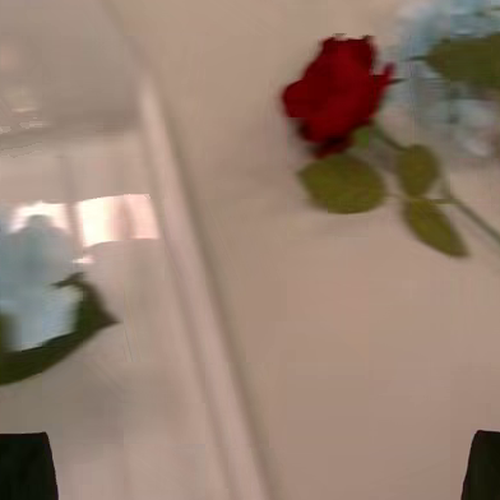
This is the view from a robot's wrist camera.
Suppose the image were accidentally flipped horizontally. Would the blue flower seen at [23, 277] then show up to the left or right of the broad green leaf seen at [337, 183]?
Right.
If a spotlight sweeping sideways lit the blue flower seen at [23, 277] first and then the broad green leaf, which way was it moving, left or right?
Right.
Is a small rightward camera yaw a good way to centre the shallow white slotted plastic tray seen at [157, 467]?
No.
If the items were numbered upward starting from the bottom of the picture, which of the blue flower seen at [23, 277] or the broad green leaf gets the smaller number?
The blue flower.
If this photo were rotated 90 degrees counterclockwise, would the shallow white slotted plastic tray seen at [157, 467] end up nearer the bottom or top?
Bottom.
